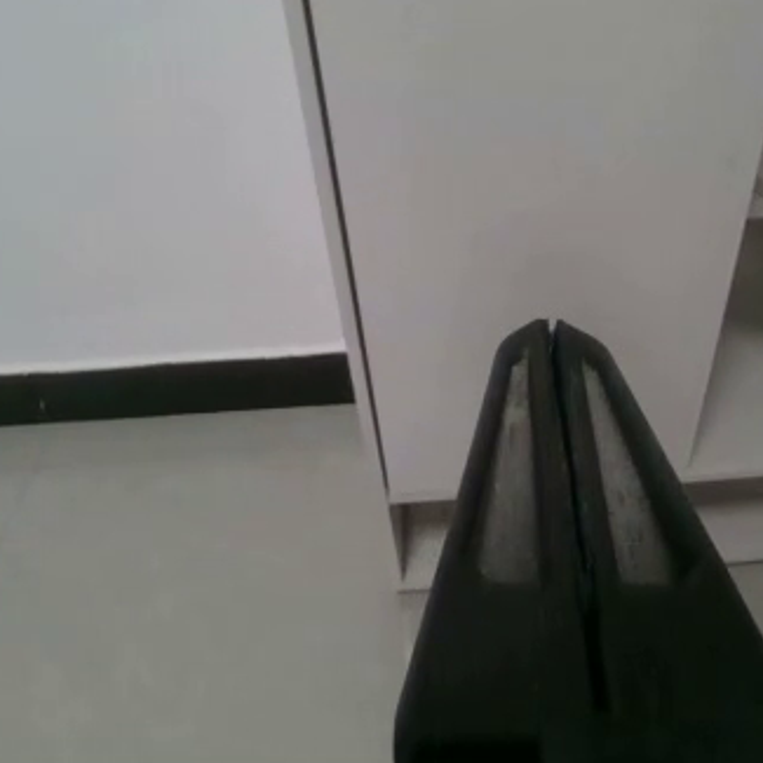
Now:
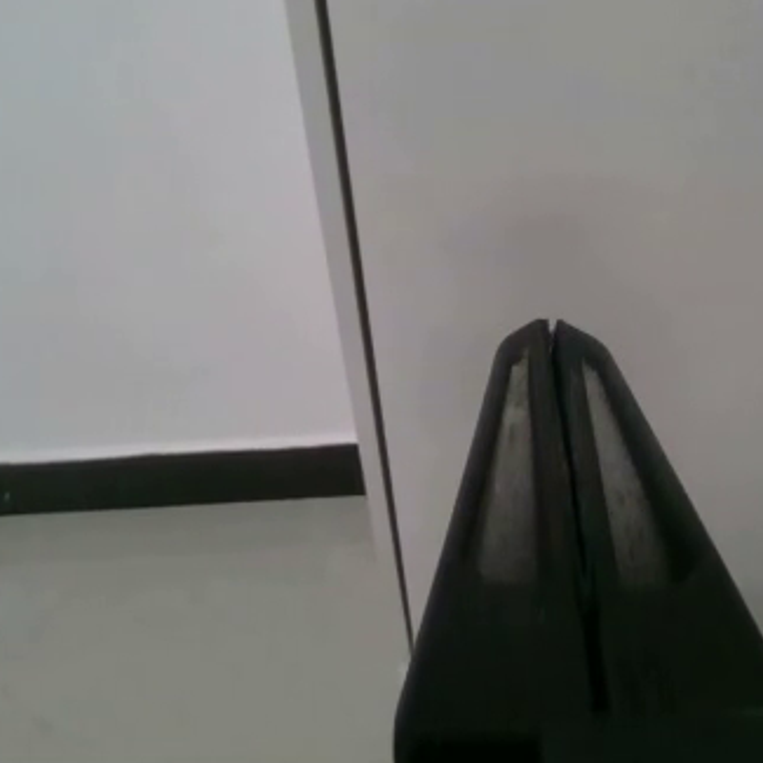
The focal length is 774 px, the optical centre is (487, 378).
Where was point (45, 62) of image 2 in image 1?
[81, 6]
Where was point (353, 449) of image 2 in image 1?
[343, 359]
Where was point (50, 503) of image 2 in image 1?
[78, 411]
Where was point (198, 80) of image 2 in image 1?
[206, 20]
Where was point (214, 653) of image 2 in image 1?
[225, 527]
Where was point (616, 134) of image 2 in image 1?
[511, 6]
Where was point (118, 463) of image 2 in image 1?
[138, 372]
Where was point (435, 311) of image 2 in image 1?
[391, 147]
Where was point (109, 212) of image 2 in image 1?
[132, 137]
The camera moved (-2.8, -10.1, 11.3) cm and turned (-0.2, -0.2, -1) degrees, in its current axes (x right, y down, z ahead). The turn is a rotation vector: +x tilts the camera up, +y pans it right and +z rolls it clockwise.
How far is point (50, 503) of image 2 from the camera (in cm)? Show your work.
Match in image 1: (78, 411)
Lens distortion: small
With the camera's turn undone = (78, 411) rotated by (0.2, 0.2, 1) degrees = (81, 401)
Shift in y = 401 − 503 = -102 px
Pixels from centre = 401 − 378 = 23 px
Depth = (focal length × move down − pixels from centre × move ahead) / shift = (774 × (-10.1) − 23 × 11.3) / (-102) = (-7817.4 − 259.9) / (-102) = -8077.3 / (-102) = 79.2 cm
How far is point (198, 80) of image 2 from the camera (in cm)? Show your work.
Match in image 1: (206, 20)
Lens distortion: small
With the camera's turn undone = (206, 20) rotated by (0.2, 0.2, 1) degrees = (215, 12)
Shift in y = 12 − 80 = -68 px
Pixels from centre = 12 − 378 = -366 px
Depth = (focal length × move down − pixels from centre × move ahead) / shift = (774 × (-10.1) − (-366) × 11.3) / (-68) = (-7817.4 − (-4135.8)) / (-68) = -3681.6 / (-68) = 54.1 cm
